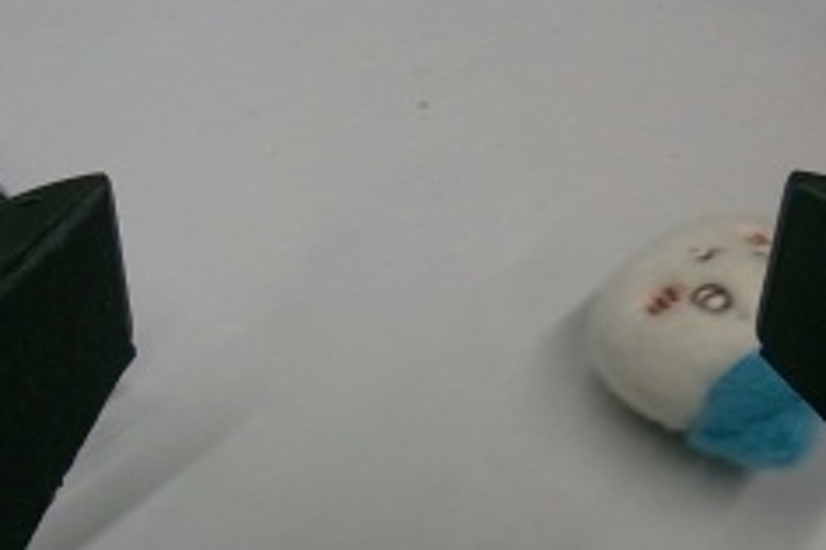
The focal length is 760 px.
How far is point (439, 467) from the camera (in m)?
0.17
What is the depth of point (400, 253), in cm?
21.7
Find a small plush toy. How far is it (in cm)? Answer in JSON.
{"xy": [673, 334], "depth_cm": 16.2}
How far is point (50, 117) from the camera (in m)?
0.26
